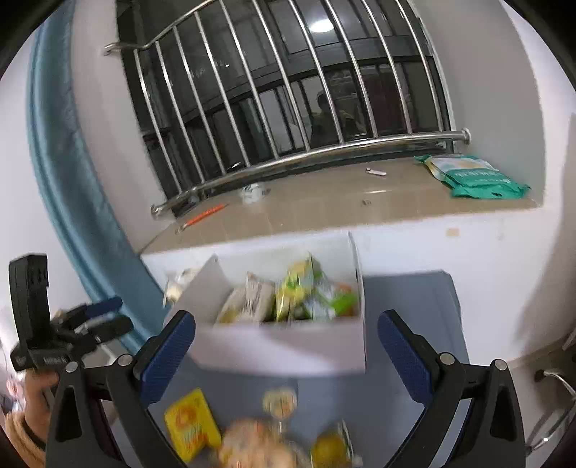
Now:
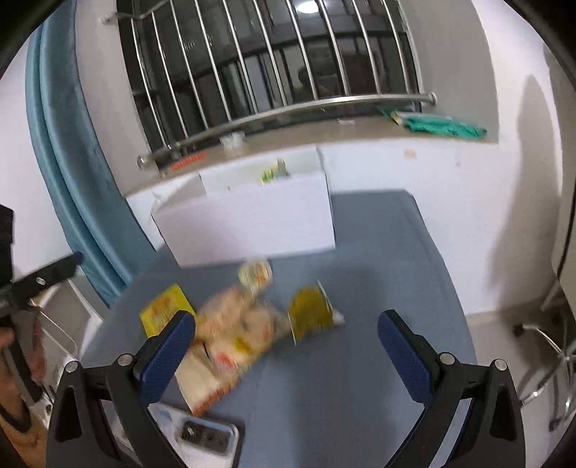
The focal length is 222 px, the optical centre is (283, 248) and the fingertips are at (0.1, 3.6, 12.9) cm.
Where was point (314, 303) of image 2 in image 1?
[336, 456]
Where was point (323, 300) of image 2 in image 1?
[345, 447]
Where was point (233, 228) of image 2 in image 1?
[256, 351]
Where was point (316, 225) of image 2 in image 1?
[347, 356]
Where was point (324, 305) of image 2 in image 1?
[346, 453]
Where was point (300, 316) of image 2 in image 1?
[322, 465]
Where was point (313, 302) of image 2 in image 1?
[335, 454]
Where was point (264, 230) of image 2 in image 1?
[290, 356]
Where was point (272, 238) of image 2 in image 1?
[299, 361]
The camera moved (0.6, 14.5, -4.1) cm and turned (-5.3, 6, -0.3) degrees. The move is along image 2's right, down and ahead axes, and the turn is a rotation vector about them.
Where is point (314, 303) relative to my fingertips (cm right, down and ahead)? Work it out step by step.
Same point in image 1: (336, 456)
Lens distortion: too large to triangulate
Depth by eye ≈ 21.9 cm
Right of the camera ≈ 3.1 cm
Down from the camera ≈ 5.7 cm
Offset = (right, down, depth) - fingertips = (3.1, 5.7, 21.9) - (0.1, 3.6, 12.9) = (3.0, 2.1, 9.0) cm
If I closed now, would that point be between the fingertips? no
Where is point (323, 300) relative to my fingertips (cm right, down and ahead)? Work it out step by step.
Same point in image 1: (345, 447)
Lens distortion: too large to triangulate
Depth by eye ≈ 22.0 cm
Right of the camera ≈ 4.1 cm
Down from the camera ≈ 5.4 cm
Offset = (right, down, depth) - fingertips = (4.1, 5.4, 22.0) - (0.1, 3.6, 12.9) = (4.0, 1.8, 9.1) cm
If I closed now, would that point be between the fingertips? no
